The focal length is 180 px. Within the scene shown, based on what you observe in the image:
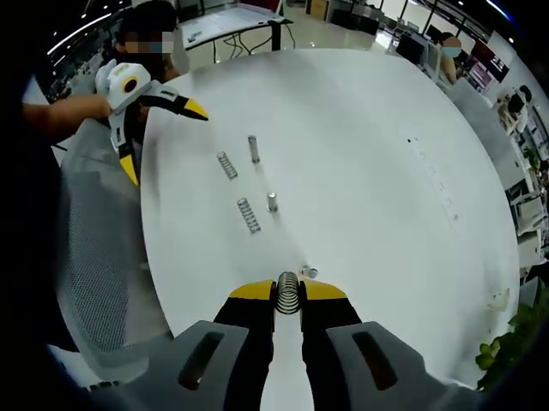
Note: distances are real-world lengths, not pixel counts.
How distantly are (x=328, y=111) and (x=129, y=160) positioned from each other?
38.2 centimetres

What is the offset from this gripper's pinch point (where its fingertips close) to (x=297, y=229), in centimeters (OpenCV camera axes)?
(1.8, -2.3, 13.3)

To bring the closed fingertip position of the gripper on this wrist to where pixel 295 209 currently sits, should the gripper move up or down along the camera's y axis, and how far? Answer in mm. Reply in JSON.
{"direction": "up", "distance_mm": 52}

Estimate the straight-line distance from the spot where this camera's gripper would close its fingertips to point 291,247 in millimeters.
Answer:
124

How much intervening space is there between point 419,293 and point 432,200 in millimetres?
189

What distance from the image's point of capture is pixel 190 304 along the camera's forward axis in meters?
0.21

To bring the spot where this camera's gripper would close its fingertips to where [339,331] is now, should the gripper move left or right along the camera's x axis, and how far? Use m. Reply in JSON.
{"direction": "right", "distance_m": 0.017}

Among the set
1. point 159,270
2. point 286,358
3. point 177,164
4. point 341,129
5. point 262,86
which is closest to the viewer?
point 286,358

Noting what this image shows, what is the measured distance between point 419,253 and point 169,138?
1.764ft

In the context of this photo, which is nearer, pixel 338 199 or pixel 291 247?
pixel 291 247

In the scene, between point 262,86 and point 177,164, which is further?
point 262,86

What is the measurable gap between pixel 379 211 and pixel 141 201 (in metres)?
0.42

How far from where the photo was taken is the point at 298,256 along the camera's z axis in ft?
0.80

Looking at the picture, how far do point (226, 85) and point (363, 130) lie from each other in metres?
0.35

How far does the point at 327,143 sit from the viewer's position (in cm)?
31.6

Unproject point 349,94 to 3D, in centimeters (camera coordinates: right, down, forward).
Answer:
(17.0, -27.4, 38.0)

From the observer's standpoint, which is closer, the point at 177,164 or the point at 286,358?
the point at 286,358

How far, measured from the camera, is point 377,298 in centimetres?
22.2

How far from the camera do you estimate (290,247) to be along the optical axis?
249mm

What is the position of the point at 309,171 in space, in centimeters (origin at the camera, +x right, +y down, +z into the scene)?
(4.4, -5.1, 29.2)

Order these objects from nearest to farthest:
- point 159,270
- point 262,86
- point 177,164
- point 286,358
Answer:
1. point 286,358
2. point 159,270
3. point 177,164
4. point 262,86

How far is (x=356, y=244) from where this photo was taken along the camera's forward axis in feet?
0.83

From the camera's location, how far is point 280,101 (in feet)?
1.16

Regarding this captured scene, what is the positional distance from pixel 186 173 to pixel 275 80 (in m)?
0.31

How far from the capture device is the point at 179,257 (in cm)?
23.7

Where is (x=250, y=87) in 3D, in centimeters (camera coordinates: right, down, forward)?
(-7.5, -27.9, 37.4)

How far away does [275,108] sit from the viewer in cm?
34.6
